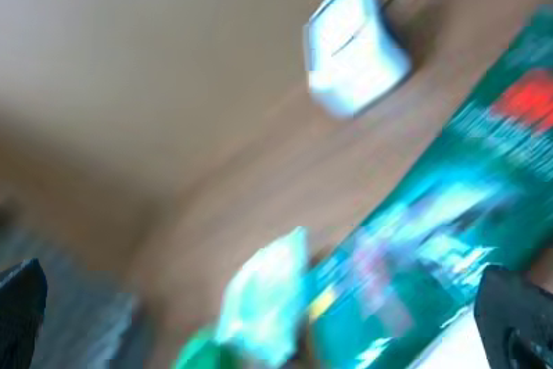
How far laterally do the gripper fingers have to travel to be aligned with the scanner?
Right 9.5 cm
Question for the scene: gripper goes 80 cm ahead in its facing direction — is the scanner still beyond it?
No
